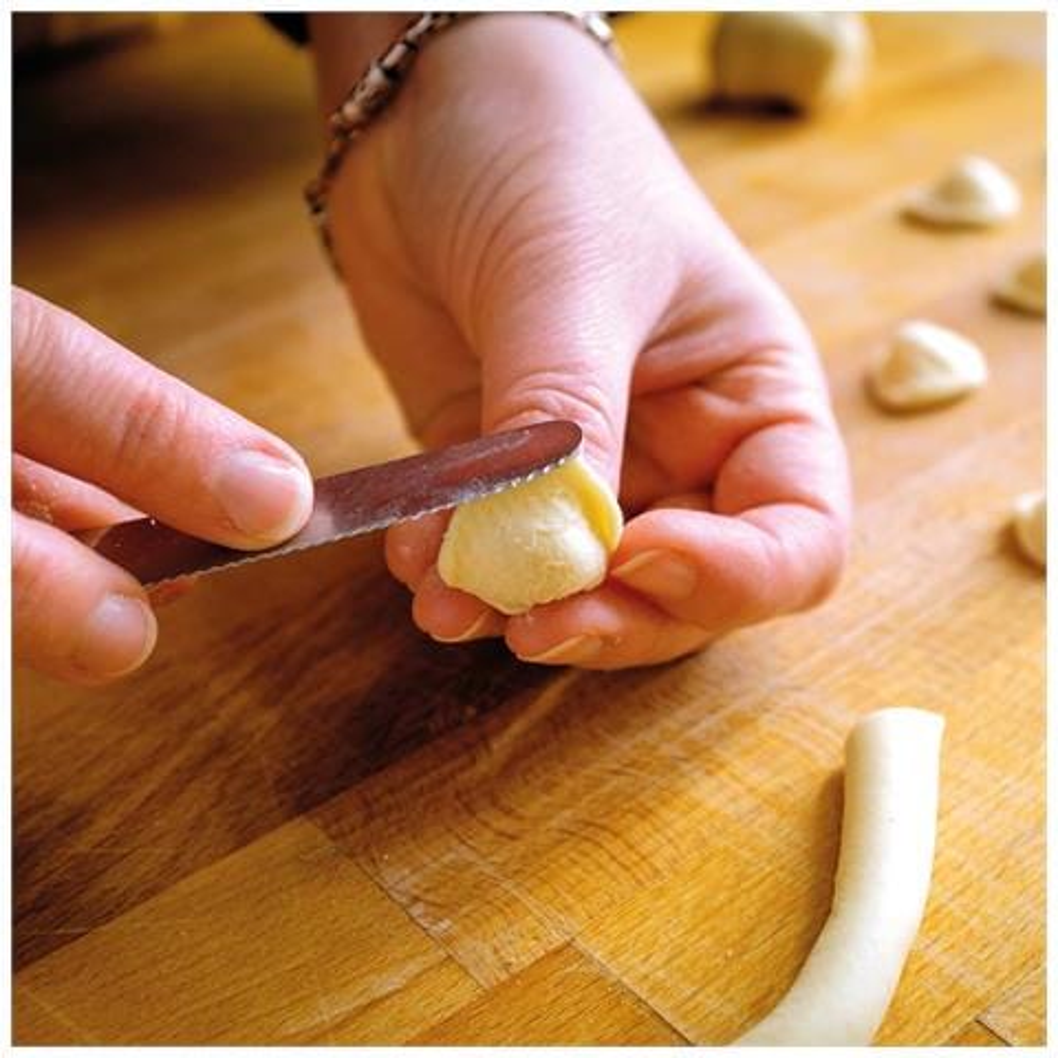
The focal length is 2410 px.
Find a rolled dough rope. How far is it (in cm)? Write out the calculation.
Position in the image: (867, 884)
Edges: (823, 1043), (920, 713)
Apparent size = sqrt((920 - 823)^2 + (1043 - 713)^2) = 344 px
Physical size: about 5.7 cm
Depth = focal length * physical size / apparent size = 2410 * 5.7 / 344 = 39.9 cm
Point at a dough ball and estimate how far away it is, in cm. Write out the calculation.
Position in the image: (534, 541)
Edges: (441, 578), (616, 505)
Apparent size = sqrt((616 - 441)^2 + (578 - 505)^2) = 190 px
Physical size: about 3.1 cm
Depth = focal length * physical size / apparent size = 2410 * 3.1 / 190 = 39.3 cm
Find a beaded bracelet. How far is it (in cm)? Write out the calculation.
Position in the image: (389, 89)
Edges: (305, 188), (598, 12)
Apparent size = sqrt((598 - 305)^2 + (188 - 12)^2) = 342 px
Physical size: about 7.3 cm
Depth = focal length * physical size / apparent size = 2410 * 7.3 / 342 = 51.4 cm
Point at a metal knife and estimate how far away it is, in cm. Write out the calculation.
Position in the image: (353, 501)
Edges: (115, 563), (578, 444)
Apparent size = sqrt((578 - 115)^2 + (563 - 444)^2) = 478 px
Physical size: about 7.6 cm
Depth = focal length * physical size / apparent size = 2410 * 7.6 / 478 = 38.3 cm
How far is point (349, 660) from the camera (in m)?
0.46
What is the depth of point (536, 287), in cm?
44.3
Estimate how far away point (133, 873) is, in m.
0.41
